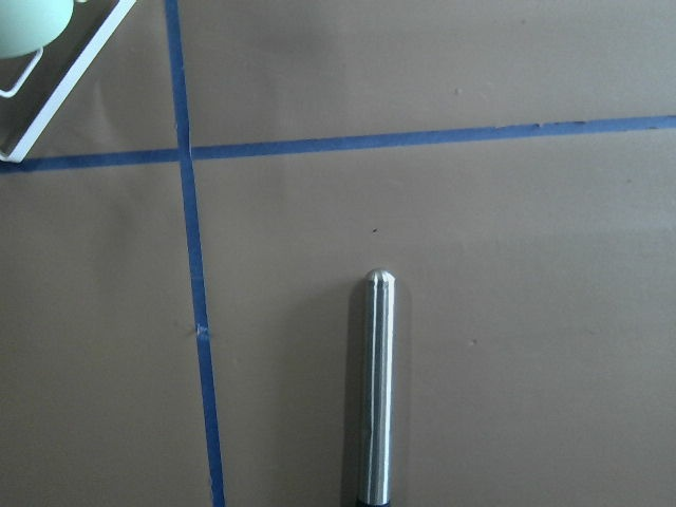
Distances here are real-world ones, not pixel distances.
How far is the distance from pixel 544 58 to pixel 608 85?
0.175 feet

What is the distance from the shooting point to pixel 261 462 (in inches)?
14.79

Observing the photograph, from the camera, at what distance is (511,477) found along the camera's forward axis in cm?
38.4

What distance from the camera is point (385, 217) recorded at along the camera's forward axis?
369 mm

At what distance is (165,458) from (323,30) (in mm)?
342

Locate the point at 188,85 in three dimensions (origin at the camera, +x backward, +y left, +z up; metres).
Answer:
(-0.359, 0.109, 0.125)

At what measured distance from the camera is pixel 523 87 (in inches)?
14.48

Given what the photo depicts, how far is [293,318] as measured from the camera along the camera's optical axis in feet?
1.21

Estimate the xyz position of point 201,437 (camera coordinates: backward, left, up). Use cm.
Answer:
(-37.3, 10.4, -13.8)

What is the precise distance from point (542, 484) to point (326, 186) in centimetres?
28.7

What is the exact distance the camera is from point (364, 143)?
1.201 feet

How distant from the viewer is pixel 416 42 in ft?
1.19

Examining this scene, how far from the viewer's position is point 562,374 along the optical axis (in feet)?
1.25

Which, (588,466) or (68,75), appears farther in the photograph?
(588,466)

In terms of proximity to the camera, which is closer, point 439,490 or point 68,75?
point 68,75

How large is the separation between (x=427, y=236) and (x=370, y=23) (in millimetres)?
162

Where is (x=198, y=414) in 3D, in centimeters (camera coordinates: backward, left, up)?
(-37.2, 10.6, -12.0)

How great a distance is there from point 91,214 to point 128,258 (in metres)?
0.04

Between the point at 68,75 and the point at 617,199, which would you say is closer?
the point at 68,75

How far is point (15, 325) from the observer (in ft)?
1.19

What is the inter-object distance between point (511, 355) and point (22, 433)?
0.38 m
